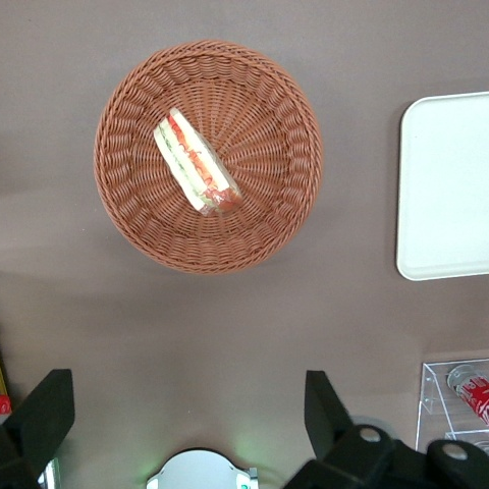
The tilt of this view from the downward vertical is 17 deg.
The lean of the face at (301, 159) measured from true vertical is 26 deg.
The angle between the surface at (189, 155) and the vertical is 46 deg.
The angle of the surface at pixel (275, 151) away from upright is 89 deg.
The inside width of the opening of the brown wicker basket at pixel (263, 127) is 272 mm.
